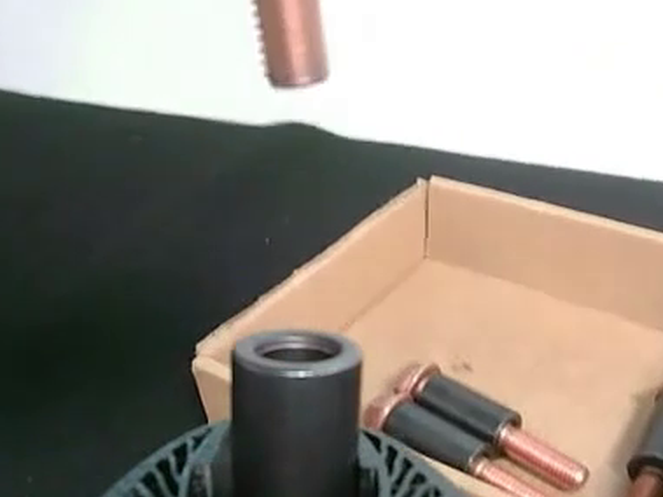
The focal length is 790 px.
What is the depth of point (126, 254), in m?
0.447
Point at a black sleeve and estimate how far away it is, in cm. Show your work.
Position in the image: (298, 410)
Edges: (231, 462), (355, 466)
Span in pixels = √((355 − 231)² + (466 − 462)²) = 124 px
Physical span ≈ 1.9 cm
Depth = focal length × physical span / span in pixels = 790 × 1.9 / 124 = 12.1 cm
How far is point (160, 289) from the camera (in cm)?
41.0
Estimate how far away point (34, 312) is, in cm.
40.4
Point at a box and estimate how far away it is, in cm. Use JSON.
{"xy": [600, 294], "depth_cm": 33.2}
